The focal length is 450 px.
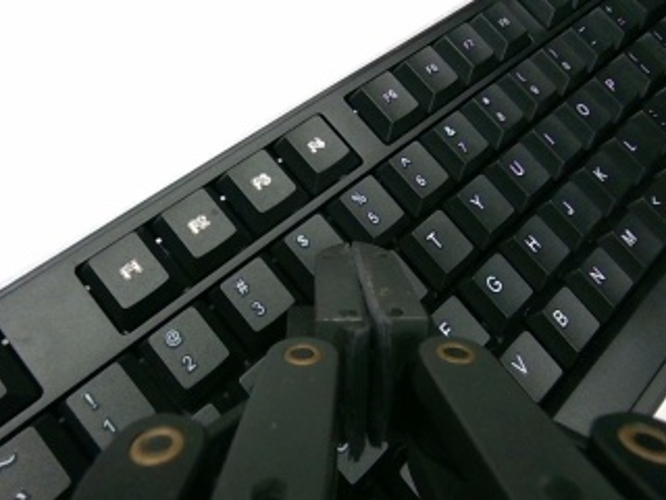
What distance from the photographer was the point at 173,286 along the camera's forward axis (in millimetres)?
101

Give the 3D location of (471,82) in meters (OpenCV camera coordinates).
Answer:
(0.043, -0.053, 0.144)

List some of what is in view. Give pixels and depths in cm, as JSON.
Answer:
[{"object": "keyboard", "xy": [521, 157], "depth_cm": 13.6}]

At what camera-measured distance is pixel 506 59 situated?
0.152 metres

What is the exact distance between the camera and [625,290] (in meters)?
0.130

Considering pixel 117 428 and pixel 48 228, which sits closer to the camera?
pixel 117 428

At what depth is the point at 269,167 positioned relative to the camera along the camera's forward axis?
11.4cm

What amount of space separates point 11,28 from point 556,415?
0.626 feet

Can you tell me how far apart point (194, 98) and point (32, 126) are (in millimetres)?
48

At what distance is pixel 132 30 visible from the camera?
0.479 ft

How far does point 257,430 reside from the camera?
0.054 m

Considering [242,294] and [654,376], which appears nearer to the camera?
[242,294]

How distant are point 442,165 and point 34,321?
0.109 meters

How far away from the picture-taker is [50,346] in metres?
0.092

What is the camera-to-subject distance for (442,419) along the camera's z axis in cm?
6.1

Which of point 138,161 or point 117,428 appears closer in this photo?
point 117,428

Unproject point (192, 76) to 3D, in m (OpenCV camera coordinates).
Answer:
(-0.046, -0.057, 0.145)

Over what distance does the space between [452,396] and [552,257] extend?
82 millimetres
